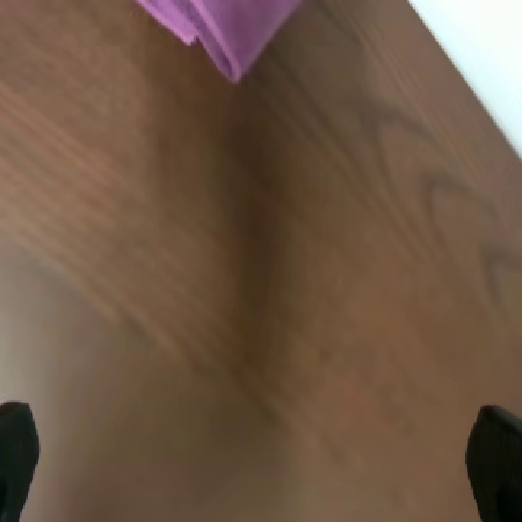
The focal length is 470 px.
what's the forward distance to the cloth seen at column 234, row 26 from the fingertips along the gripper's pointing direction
Looks like 26.8 cm.

